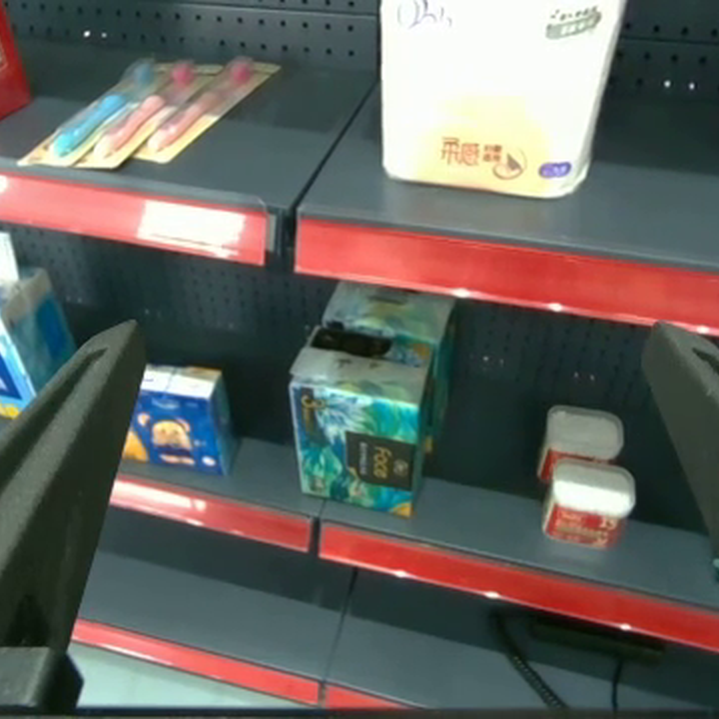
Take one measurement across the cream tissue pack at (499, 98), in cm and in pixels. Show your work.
Real size ~ 15.2 cm
Endpoints: (382, 98), (600, 98)
Size in the image = 600 - 382 = 218 px
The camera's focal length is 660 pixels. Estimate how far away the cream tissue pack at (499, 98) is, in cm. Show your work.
Depth = focal length * real size / size in the image = 660 * 15.2 / 218 = 46.0 cm
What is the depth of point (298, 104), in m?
0.614
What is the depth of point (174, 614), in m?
0.984
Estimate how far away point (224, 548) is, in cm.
109.1
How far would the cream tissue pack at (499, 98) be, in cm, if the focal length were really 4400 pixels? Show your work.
Depth = focal length * real size / size in the image = 4400 * 15.2 / 218 = 306.8 cm
